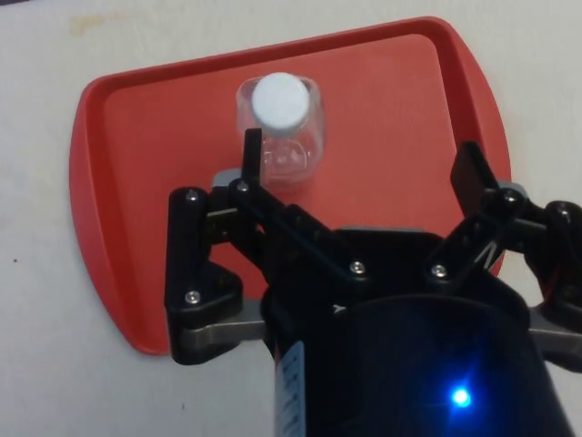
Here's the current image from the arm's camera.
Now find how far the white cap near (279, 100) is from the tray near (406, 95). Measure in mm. They're about 257 mm apart.
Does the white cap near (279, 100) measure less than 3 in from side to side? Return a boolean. true
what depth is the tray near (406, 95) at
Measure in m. That's 0.532 m.
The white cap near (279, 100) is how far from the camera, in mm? About 310 mm.
